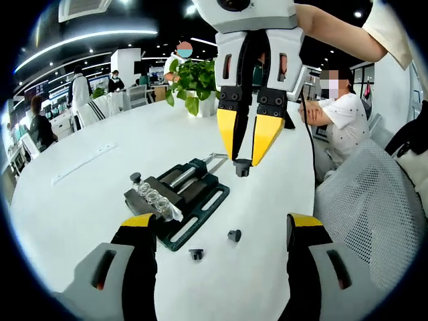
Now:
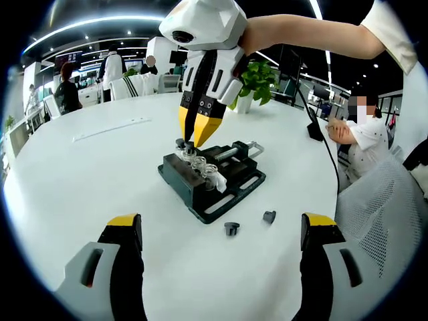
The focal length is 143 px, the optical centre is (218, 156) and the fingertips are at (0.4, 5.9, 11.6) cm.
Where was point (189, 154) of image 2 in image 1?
[143, 189]
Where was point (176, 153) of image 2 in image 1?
[134, 188]
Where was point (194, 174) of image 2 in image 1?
[151, 209]
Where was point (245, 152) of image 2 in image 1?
[204, 169]
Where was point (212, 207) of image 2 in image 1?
[177, 234]
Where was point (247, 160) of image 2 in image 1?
[207, 176]
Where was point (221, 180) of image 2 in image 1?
[176, 211]
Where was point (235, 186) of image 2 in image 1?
[197, 208]
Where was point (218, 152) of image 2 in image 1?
[175, 176]
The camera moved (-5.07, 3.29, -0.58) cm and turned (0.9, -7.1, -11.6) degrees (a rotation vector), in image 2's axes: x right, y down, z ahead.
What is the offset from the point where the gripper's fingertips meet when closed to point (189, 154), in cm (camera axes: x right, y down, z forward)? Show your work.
Same point in image 1: (143, 189)
Lens distortion: too large to triangulate
Depth ≈ 20.0 cm
Right of the camera = (x - centre x) * depth / focal length = (189 - 218) * 20.0 / 143 = -4.1 cm
Down from the camera = (y - centre y) * depth / focal length = (154 - 156) * 20.0 / 143 = -0.3 cm
From the fingertips = (right, down, depth) - fingertips = (-4.1, -0.3, 20.0) - (0.4, 5.9, 11.6) = (-4.5, -6.2, 8.4) cm
Between the fingers? no
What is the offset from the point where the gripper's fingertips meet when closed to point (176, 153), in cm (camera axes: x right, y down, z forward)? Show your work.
Same point in image 1: (134, 188)
Lens distortion: too large to triangulate
Depth ≈ 21.1 cm
Right of the camera ≈ -6.5 cm
Down from the camera ≈ -0.4 cm
From the fingertips = (right, down, depth) - fingertips = (-6.5, -0.4, 21.1) - (0.4, 5.9, 11.6) = (-6.9, -6.3, 9.5) cm
Between the fingers? no
